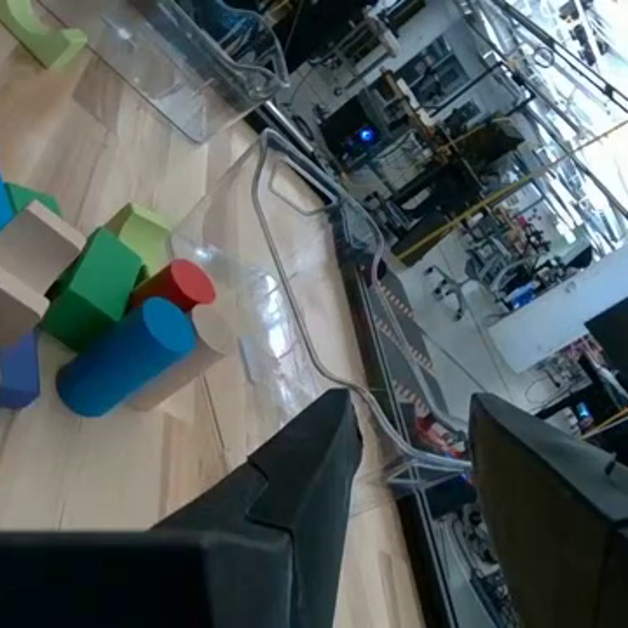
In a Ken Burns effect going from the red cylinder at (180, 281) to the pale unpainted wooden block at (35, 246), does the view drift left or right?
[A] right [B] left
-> [B] left
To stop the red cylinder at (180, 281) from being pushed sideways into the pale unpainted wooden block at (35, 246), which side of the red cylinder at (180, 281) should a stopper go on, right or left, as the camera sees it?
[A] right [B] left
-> [B] left
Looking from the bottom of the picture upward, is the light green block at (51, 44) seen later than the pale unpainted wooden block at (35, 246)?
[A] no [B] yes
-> [B] yes
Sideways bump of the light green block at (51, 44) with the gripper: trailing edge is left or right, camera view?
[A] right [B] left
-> [A] right
